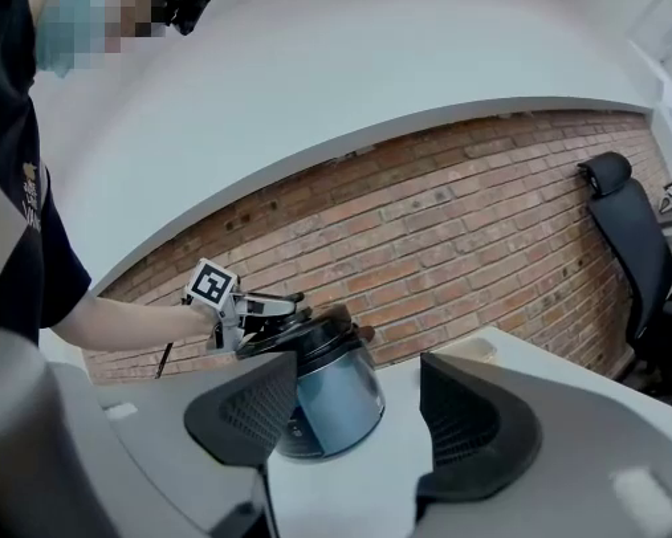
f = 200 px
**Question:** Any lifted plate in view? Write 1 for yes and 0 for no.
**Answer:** 0

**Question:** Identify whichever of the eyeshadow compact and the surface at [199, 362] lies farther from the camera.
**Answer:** Not visible

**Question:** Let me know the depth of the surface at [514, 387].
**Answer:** 2.1 inches

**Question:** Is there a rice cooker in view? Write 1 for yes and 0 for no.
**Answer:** 1

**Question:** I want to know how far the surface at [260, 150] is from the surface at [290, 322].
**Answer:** 19.5 inches

